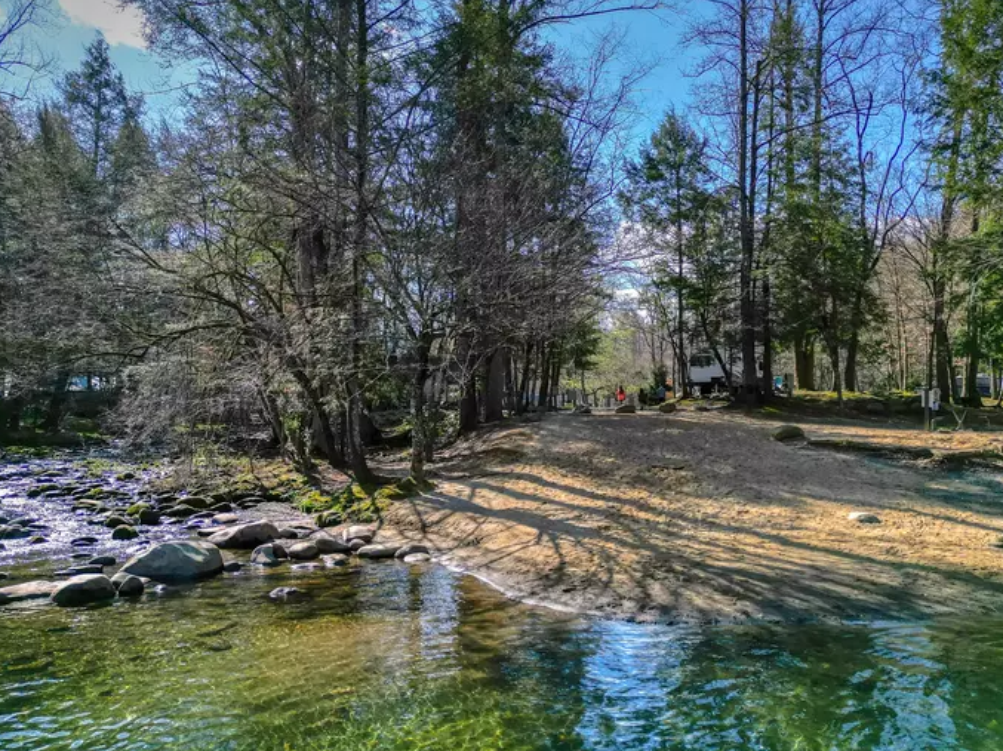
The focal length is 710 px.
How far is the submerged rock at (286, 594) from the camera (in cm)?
762.1
